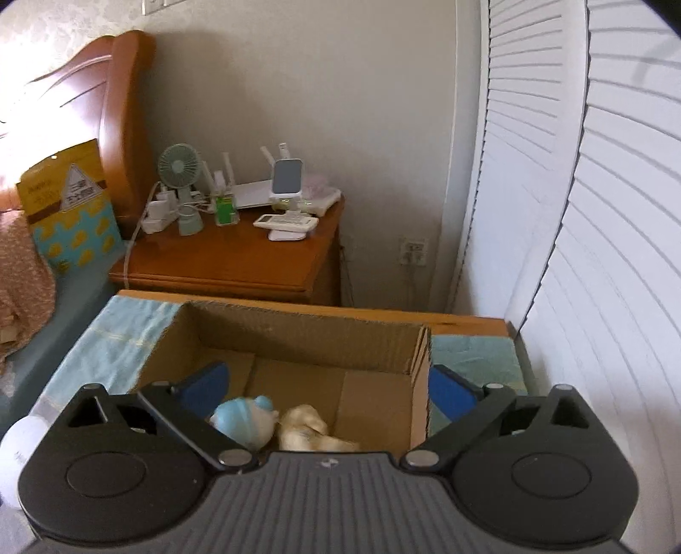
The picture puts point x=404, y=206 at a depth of 823mm.
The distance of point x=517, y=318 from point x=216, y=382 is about 354mm.
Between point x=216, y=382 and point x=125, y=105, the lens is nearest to point x=216, y=382.
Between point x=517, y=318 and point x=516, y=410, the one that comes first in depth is point x=516, y=410.
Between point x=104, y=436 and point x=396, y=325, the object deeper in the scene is point x=396, y=325.
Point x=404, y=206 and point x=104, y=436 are 853mm apart.
